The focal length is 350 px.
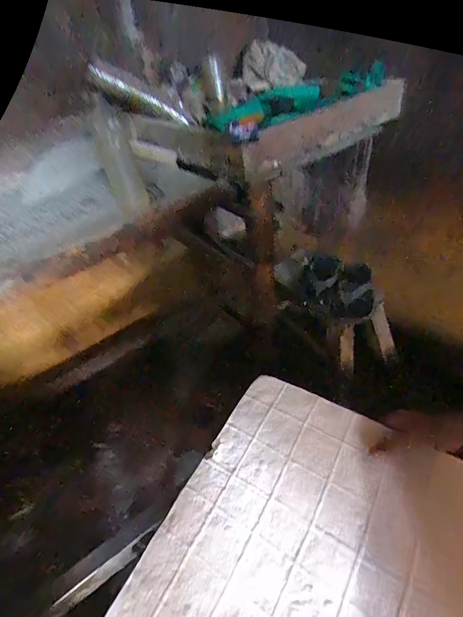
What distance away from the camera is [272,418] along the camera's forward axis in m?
0.623

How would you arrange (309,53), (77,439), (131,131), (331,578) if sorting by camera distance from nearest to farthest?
(331,578) < (309,53) < (131,131) < (77,439)

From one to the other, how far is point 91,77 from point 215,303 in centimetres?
76.3

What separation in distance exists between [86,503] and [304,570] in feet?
3.096

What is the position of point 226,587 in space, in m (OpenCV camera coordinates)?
(-0.007, 0.376, 0.467)

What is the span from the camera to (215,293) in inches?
50.57

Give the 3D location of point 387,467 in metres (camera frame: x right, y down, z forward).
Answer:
(0.243, 0.248, 0.543)

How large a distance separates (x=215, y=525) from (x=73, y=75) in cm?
105.3

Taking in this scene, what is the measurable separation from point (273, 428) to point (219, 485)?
0.429ft

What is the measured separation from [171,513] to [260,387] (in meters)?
0.258

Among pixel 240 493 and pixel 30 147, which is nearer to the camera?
pixel 240 493

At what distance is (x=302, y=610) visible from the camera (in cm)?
44.0

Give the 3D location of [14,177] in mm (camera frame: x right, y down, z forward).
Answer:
(-614, -371, 982)

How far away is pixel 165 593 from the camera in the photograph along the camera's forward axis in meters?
0.474

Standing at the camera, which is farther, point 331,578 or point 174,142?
point 174,142

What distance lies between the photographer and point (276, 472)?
560 mm

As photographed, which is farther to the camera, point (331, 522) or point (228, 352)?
point (228, 352)

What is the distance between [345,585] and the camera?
1.480 feet

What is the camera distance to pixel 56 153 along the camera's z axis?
0.999 meters

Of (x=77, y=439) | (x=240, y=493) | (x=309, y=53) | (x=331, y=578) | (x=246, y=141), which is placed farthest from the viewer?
(x=77, y=439)

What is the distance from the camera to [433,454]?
539 mm

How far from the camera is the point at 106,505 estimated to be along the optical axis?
3.827 ft

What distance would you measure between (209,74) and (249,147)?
0.402 m
